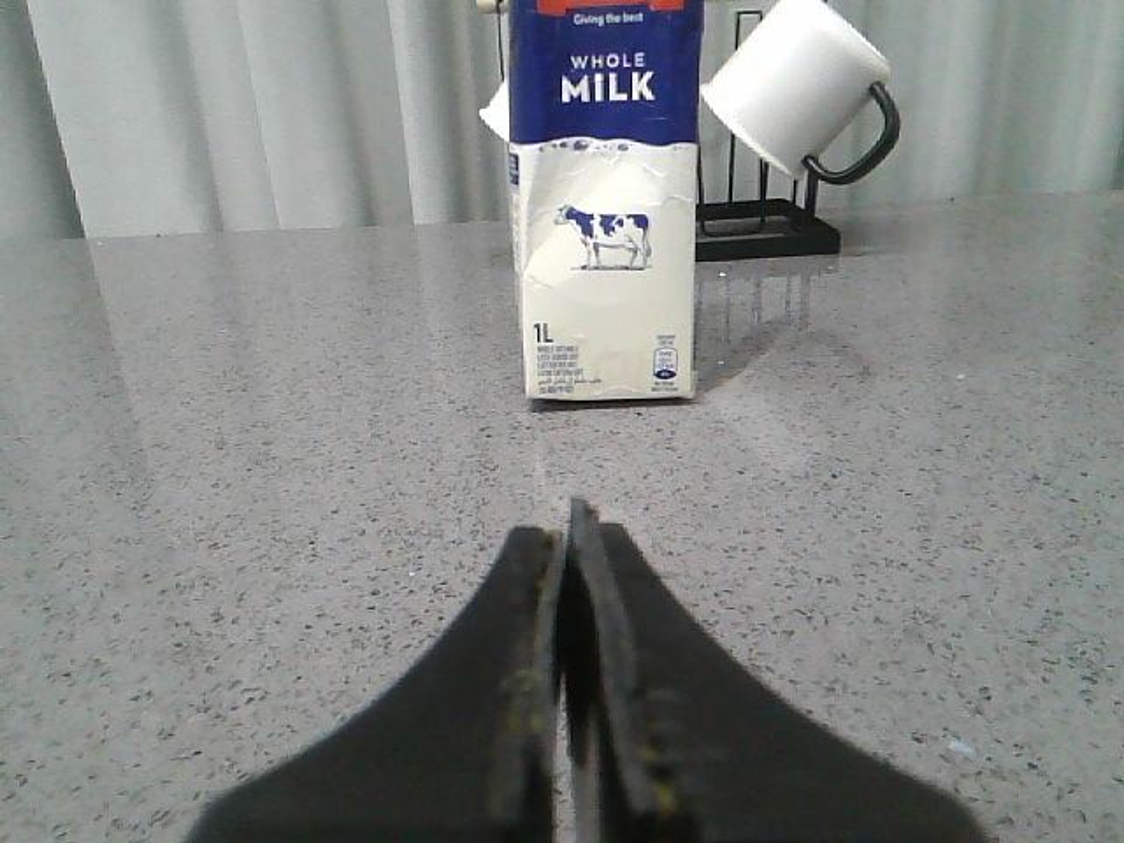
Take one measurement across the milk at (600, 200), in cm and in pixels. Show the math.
True span ~ 7.3 cm
Edge pixels: (511, 200), (694, 200)
Span in the image = 694 - 511 = 183 px
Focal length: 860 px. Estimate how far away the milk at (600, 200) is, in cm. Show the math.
Depth = focal length * true span / span in the image = 860 * 7.3 / 183 = 34.3 cm
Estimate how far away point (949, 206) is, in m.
0.734
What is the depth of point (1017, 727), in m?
0.203
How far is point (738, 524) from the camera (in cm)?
28.9
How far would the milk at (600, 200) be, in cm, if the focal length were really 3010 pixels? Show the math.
Depth = focal length * true span / span in the image = 3010 * 7.3 / 183 = 120.1 cm
